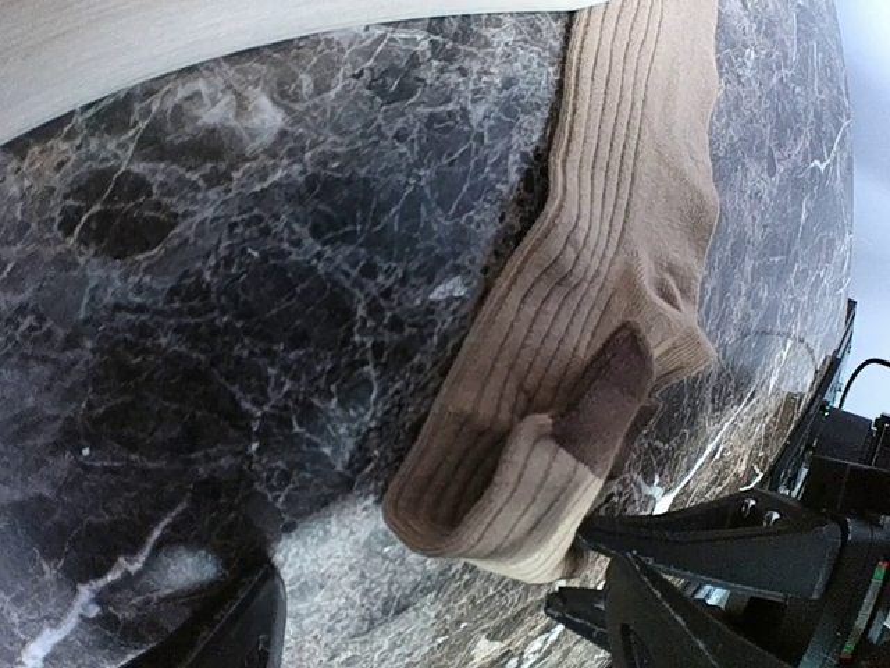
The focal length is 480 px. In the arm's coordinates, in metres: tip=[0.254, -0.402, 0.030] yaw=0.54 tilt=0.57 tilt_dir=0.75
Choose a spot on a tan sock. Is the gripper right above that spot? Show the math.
Tan sock: pixel (495, 486)
Spot straight below the gripper: (394, 532)
Offset right in the image ~ 0.014 m
Offset up in the image ~ 0.021 m
Image right, in the arm's axes = (cos(yaw), sin(yaw)) = (cos(0.54), sin(0.54)) = (0.858, 0.514)
Image up, in the arm's axes = (-sin(yaw), cos(yaw)) = (-0.514, 0.858)
Move = offset right * image right + offset up * image up = 0.014 * (0.858, 0.514) + 0.021 * (-0.514, 0.858) = (0.001, 0.025) m
Target = tip + move = (0.254, -0.402) + (0.001, 0.025) = (0.255, -0.377) m
Length of the move = sqrt(0.001**2 + 0.025**2) = 0.025 m
Lined up (within 0.02 m)? 0.025 >= 0.02, so no
